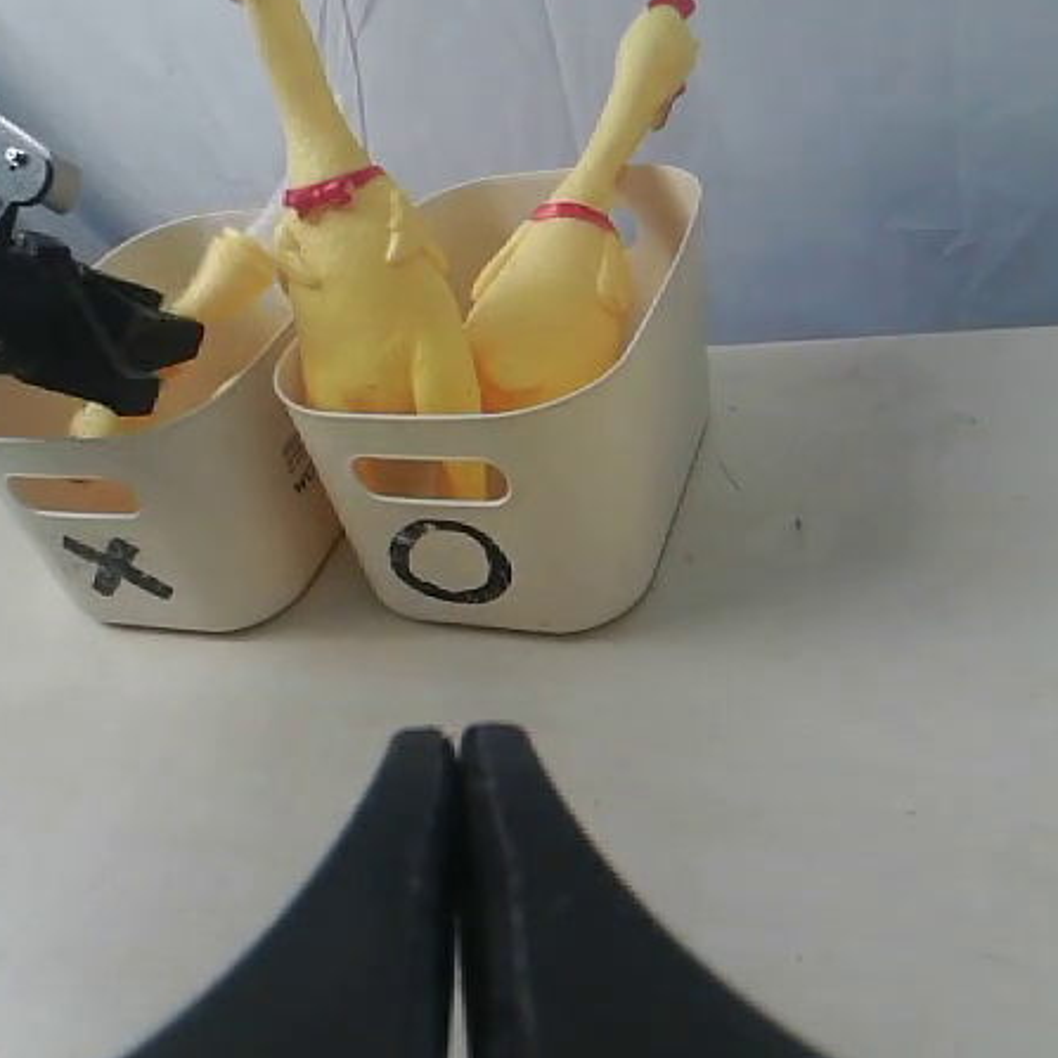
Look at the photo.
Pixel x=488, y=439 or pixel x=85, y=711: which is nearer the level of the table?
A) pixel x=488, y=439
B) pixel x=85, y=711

B)

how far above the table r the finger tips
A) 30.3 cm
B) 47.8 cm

A)

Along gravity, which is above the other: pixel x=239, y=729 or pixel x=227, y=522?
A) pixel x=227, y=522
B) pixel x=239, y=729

A)

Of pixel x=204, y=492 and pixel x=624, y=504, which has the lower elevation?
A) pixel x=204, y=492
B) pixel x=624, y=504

B)

